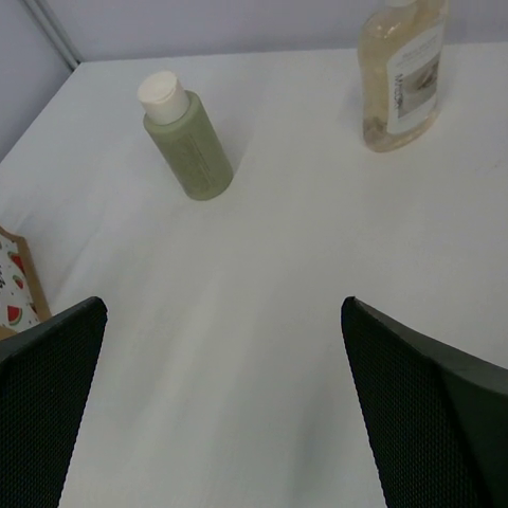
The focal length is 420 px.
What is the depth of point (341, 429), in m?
0.350
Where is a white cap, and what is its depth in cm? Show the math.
Position in the image: (164, 100)
Edge pixels: (151, 75), (175, 120)
Span in pixels = √((175 − 151)² + (120 − 75)²) = 51 px
Physical span ≈ 5.5 cm
Depth = focal length × physical span / span in pixels = 420 × 5.5 / 51 = 45.3 cm
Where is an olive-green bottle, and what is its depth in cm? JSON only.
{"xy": [176, 121], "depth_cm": 44.7}
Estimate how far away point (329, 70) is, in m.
0.597
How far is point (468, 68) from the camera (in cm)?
51.6
